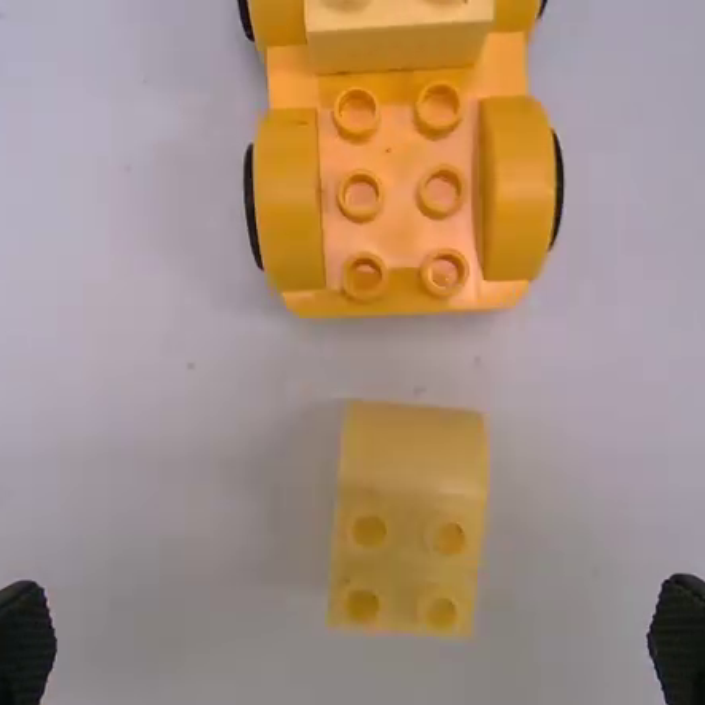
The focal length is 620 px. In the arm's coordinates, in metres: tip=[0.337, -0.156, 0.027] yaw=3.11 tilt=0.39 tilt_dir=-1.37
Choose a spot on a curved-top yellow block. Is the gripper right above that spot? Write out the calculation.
Curved-top yellow block: at (408, 516)
Where the gripper would land: (370, 535)
Offset right in the image ~ 0.008 m
Offset up in the image ~ 0.004 m
Image right, in the arm's axes = (cos(yaw), sin(yaw)) = (cos(3.11), sin(3.11)) = (-1.000, 0.032)
Image up, in the arm's axes = (-sin(yaw), cos(yaw)) = (-0.032, -1.000)
Move = offset right * image right + offset up * image up = 0.008 * (-1.000, 0.032) + 0.004 * (-0.032, -1.000) = (-0.008, -0.004) m
Target = tip + move = (0.337, -0.156) + (-0.008, -0.004) = (0.329, -0.160) m
Distance to move = sqrt((-0.008)**2 + (-0.004)**2) = 0.009 m
Lined up (within 0.02 m)? 0.009 < 0.02, so yes
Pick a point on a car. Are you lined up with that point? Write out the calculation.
Car: at (401, 207)
Where the gripper would land: (370, 535)
Offset right in the image ~ 0.007 m
Offset up in the image ~ 0.067 m
Image right, in the arm's axes = (cos(yaw), sin(yaw)) = (cos(3.11), sin(3.11)) = (-1.000, 0.032)
Image up, in the arm's axes = (-sin(yaw), cos(yaw)) = (-0.032, -1.000)
Move = offset right * image right + offset up * image up = 0.007 * (-1.000, 0.032) + 0.067 * (-0.032, -1.000) = (-0.009, -0.067) m
Target = tip + move = (0.337, -0.156) + (-0.009, -0.067) = (0.328, -0.223) m
Distance to move = sqrt((-0.009)**2 + (-0.067)**2) = 0.068 m
Lined up (within 0.02 m)? 0.068 >= 0.02, so no
